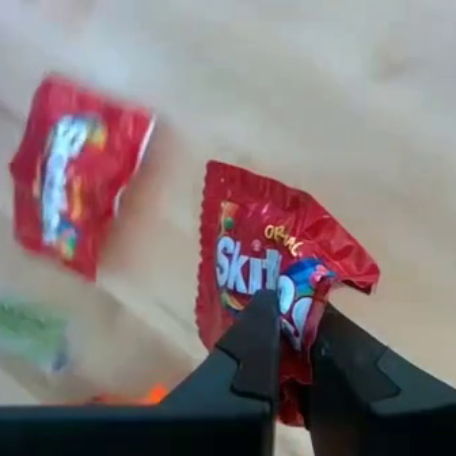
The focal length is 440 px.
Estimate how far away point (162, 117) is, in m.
0.19
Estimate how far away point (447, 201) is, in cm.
15.7
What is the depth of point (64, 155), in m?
0.19
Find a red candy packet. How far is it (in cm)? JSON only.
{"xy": [75, 163], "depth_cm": 18.7}
